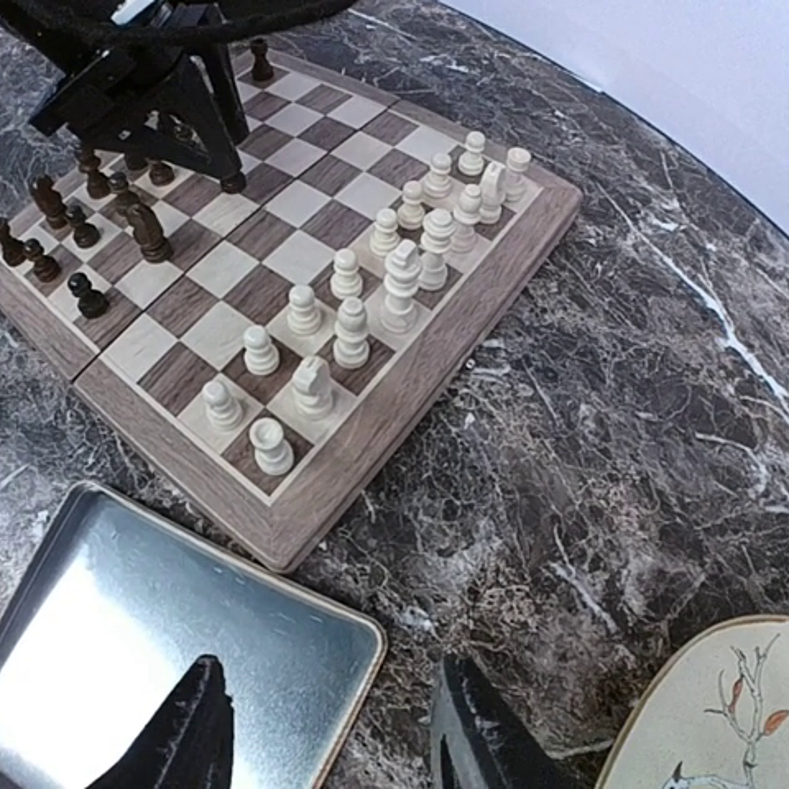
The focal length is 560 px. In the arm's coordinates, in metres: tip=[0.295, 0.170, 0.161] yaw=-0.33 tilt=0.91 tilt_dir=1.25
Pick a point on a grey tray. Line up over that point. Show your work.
Grey tray: at (124, 595)
Where the gripper would land: (336, 669)
Error right in the image ≈ -0.100 m
Error up in the image ≈ 0.030 m
Image right, in the arm's axes = (cos(yaw), sin(yaw)) = (cos(-0.33), sin(-0.33)) = (0.946, -0.324)
Image up, in the arm's axes = (-sin(yaw), cos(yaw)) = (0.324, 0.946)
Move = error right · image right + error up · image up = -0.100 · (0.946, -0.324) + 0.030 · (0.324, 0.946) = (-0.085, 0.061) m
Goal = tip + move = (0.295, 0.170) + (-0.085, 0.061) = (0.210, 0.231) m
Length of the move = √((-0.085)² + 0.061²) = 0.105 m
Lined up to begin with (within 0.02 m)? 0.105 ≥ 0.02, so no
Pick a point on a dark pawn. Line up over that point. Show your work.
Dark pawn: at (94, 304)
Where the gripper would land: (336, 669)
Error right in the image ≈ -0.127 m
Error up in the image ≈ 0.173 m
Image right, in the arm's axes = (cos(yaw), sin(yaw)) = (cos(-0.33), sin(-0.33)) = (0.946, -0.324)
Image up, in the arm's axes = (-sin(yaw), cos(yaw)) = (0.324, 0.946)
Move = error right · image right + error up · image up = -0.127 · (0.946, -0.324) + 0.173 · (0.324, 0.946) = (-0.064, 0.205) m
Goal = tip + move = (0.295, 0.170) + (-0.064, 0.205) = (0.231, 0.375) m
Length of the move = √((-0.064)² + 0.205²) = 0.215 m
Lined up to begin with (within 0.02 m)? 0.215 ≥ 0.02, so no
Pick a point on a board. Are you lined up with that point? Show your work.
Board: at (332, 148)
Where the gripper would land: (336, 669)
Error right in the image ≈ 0.000 m
Error up in the image ≈ 0.295 m
Image right, in the arm's axes = (cos(yaw), sin(yaw)) = (cos(-0.33), sin(-0.33)) = (0.946, -0.324)
Image up, in the arm's axes = (-sin(yaw), cos(yaw)) = (0.324, 0.946)
Move = error right · image right + error up · image up = 0.000 · (0.946, -0.324) + 0.295 · (0.324, 0.946) = (0.096, 0.279) m
Goal = tip + move = (0.295, 0.170) + (0.096, 0.279) = (0.391, 0.449) m
Length of the move = √(0.096² + 0.279²) = 0.295 m
Lined up (within 0.02 m)? 0.295 ≥ 0.02, so no
